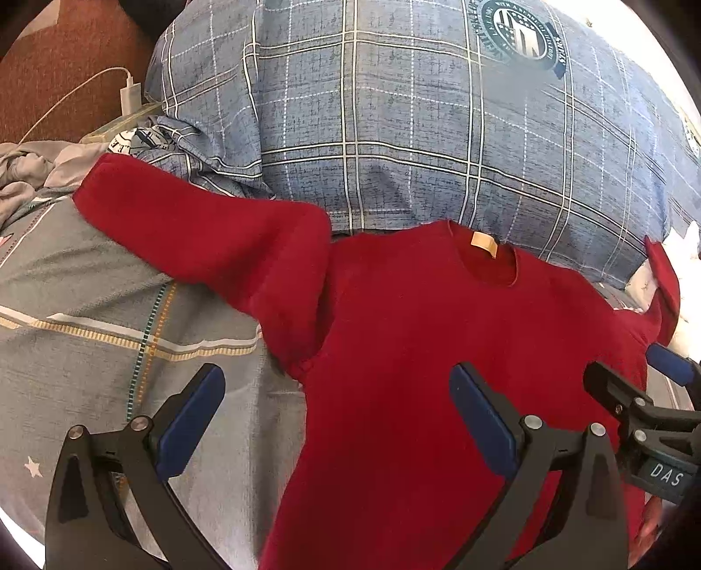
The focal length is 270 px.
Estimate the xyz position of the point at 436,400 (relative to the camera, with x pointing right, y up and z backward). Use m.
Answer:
(0.065, -0.074, -0.156)

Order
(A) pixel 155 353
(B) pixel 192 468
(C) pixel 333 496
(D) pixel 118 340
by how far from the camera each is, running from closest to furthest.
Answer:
1. (C) pixel 333 496
2. (B) pixel 192 468
3. (D) pixel 118 340
4. (A) pixel 155 353

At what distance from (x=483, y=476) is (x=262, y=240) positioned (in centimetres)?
26.4

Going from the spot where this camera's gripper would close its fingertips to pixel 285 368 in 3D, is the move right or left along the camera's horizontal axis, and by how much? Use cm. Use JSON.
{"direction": "left", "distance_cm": 3.7}

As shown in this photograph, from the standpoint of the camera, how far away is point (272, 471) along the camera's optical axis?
0.451 ft

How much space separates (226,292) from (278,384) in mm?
104

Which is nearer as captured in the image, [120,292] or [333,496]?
[333,496]

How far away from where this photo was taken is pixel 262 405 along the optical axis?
0.159m

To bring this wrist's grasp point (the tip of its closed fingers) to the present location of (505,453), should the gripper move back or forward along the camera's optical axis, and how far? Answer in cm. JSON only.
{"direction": "back", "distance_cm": 7.2}

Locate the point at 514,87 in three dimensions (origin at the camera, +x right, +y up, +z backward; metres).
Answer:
(0.220, 0.246, -0.210)

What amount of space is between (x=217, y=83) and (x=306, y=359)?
13.87 inches

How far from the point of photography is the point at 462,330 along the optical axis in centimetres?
19.5

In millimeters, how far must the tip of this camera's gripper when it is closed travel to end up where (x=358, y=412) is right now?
44

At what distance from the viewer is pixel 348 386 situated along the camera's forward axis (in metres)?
0.159

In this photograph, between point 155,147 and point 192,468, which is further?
point 155,147

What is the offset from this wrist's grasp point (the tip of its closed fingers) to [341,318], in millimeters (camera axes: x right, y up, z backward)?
(4, 11, -70)

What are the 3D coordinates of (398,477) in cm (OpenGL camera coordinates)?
(3.4, -10.5, -11.8)

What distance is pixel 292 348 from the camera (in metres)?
0.180

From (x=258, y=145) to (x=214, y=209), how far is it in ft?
0.291

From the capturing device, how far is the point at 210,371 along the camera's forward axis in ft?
0.308

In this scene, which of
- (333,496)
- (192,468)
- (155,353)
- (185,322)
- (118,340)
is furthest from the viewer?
(185,322)

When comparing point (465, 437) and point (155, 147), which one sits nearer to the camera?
point (465, 437)

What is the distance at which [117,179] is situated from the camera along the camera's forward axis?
18.5cm

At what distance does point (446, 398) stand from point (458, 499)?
0.069 metres

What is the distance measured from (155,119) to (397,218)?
0.340 m

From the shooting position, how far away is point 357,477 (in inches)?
4.54

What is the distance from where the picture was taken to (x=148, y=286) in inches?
7.62
